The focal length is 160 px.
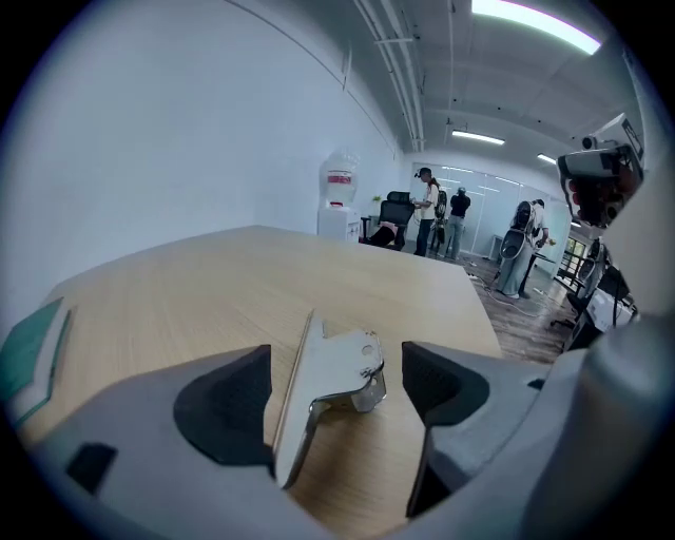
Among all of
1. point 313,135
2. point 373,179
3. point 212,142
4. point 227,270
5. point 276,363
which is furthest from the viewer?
point 373,179

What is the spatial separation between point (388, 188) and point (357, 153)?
1707 millimetres

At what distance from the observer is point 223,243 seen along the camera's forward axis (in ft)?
1.628

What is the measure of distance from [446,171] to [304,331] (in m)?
5.455

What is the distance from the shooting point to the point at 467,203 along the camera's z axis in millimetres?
2725

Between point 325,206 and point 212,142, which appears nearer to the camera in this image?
point 212,142

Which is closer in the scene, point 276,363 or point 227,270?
point 276,363

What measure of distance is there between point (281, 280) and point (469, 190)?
17.583ft

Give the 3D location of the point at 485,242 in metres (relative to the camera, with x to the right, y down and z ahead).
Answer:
(4.075, -0.742, 3.502)

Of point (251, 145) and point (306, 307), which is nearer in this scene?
point (306, 307)

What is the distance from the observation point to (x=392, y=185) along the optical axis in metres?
3.390

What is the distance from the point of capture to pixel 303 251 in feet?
1.493

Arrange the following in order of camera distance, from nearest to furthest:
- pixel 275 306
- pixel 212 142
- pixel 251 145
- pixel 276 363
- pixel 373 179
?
pixel 276 363 < pixel 275 306 < pixel 212 142 < pixel 251 145 < pixel 373 179

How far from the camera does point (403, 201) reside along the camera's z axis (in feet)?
6.806

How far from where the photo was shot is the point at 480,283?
213.3 centimetres

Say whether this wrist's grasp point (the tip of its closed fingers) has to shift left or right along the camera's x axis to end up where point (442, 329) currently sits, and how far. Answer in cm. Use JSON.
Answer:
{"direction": "right", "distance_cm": 13.3}

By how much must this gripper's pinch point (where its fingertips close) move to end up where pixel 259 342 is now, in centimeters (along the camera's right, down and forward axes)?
(-9.4, 2.7, 4.4)

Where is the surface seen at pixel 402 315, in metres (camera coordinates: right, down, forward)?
(0.090, 0.068, 0.215)

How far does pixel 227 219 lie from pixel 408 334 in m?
0.914

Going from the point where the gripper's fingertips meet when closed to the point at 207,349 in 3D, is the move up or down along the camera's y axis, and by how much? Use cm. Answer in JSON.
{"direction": "down", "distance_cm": 3.3}

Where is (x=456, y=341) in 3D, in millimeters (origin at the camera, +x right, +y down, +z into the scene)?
(150, 93, 168)

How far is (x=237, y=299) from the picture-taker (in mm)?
220

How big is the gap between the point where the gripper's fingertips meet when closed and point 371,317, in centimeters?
10.6

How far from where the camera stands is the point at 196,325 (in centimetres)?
15.7

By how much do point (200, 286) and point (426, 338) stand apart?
37.1 centimetres

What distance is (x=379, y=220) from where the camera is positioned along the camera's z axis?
92.23 inches

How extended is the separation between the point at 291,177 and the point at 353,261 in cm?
92.6
